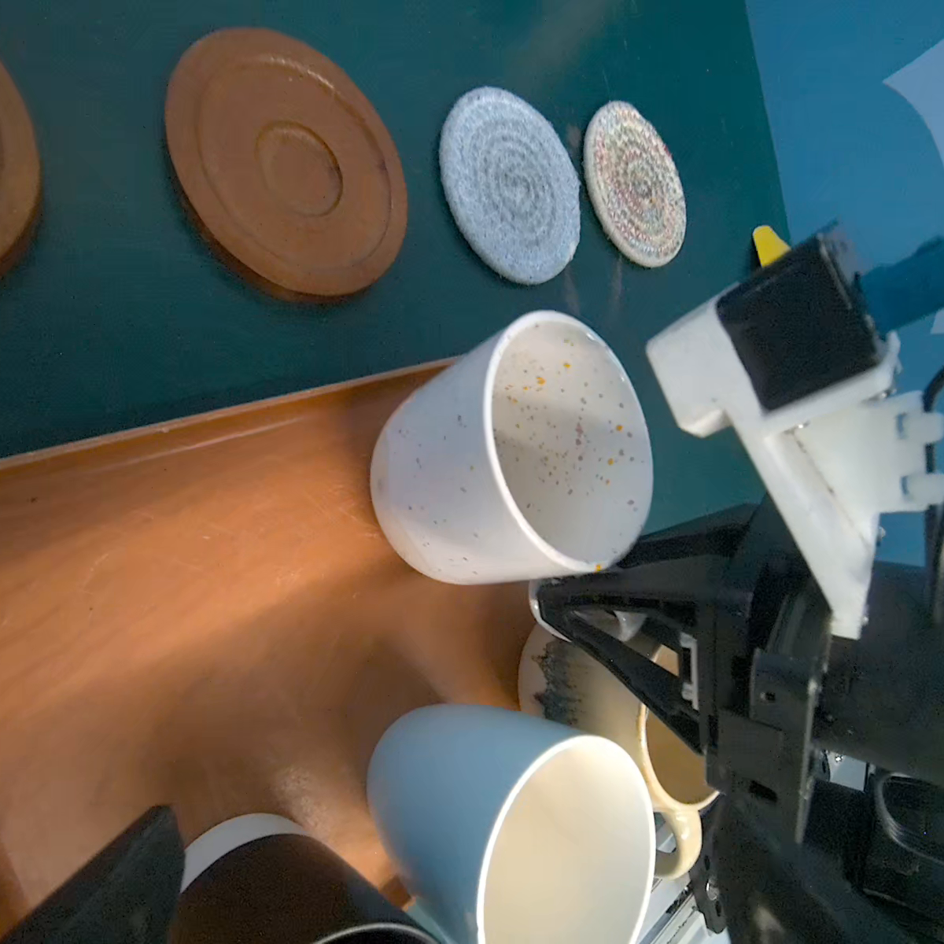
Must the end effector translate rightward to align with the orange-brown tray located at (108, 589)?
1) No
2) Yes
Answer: 1) No
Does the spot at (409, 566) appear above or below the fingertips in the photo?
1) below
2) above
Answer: 2) above
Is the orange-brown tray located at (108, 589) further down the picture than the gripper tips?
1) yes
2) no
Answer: 2) no
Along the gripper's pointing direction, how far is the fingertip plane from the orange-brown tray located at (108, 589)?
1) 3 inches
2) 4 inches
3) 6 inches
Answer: 2) 4 inches
